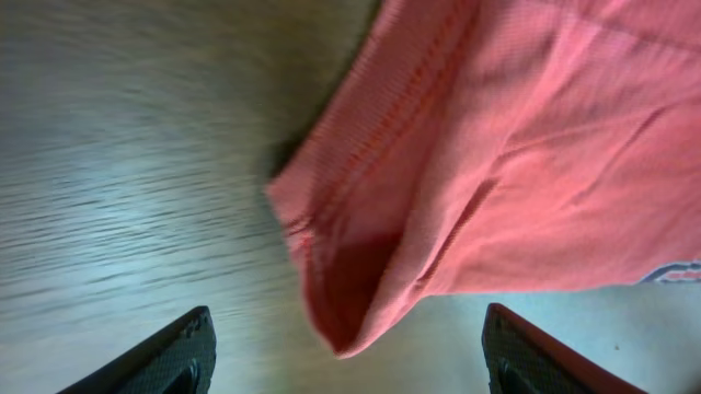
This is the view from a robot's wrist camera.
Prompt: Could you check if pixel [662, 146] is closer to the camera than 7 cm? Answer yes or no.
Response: no

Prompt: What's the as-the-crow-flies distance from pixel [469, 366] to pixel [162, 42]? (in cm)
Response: 23.5 cm

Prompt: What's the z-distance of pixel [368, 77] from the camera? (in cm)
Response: 9.2 cm

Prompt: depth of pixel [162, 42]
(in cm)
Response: 8.0 cm

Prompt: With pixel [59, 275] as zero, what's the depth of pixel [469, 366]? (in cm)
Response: 10.1 cm

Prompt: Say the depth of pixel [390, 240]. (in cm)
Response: 13.4 cm

